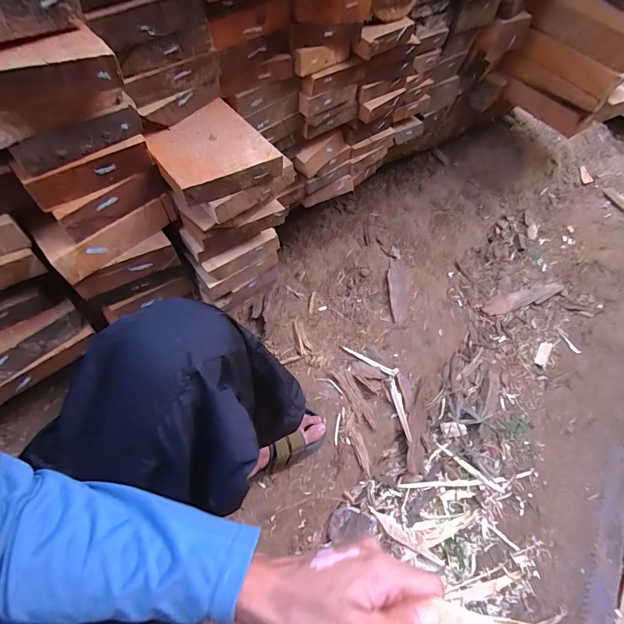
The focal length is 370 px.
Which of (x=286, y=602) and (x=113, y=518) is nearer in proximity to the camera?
(x=286, y=602)

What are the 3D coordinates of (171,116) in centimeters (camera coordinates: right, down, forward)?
(-16.3, -23.1, 42.3)

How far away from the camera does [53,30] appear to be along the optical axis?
0.968 ft

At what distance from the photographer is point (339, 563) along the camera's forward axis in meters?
0.283

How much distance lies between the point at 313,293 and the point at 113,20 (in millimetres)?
649

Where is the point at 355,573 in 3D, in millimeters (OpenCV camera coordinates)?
(32, 183, 272)

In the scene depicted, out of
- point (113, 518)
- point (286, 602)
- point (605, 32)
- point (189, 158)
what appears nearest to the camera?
point (286, 602)

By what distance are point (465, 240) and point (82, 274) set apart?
1.022 meters

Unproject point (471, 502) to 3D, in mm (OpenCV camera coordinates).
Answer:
(340, 400, 797)

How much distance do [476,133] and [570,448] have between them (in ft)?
3.263

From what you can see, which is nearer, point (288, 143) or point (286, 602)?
point (286, 602)

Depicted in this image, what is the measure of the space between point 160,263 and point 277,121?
28.8 cm

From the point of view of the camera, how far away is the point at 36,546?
29.4 centimetres

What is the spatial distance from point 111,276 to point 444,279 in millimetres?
845

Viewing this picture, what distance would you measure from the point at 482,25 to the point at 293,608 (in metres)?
1.019

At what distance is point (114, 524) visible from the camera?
0.312 m

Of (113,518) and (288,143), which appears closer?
(113,518)

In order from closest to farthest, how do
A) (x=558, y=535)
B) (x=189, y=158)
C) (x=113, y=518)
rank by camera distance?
(x=113, y=518) < (x=189, y=158) < (x=558, y=535)

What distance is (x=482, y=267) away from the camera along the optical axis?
1.084m

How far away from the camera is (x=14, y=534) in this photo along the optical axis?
29.2cm

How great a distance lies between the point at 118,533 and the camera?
1.004 feet

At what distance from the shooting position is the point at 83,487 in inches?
13.16

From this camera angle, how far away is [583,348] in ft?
3.176
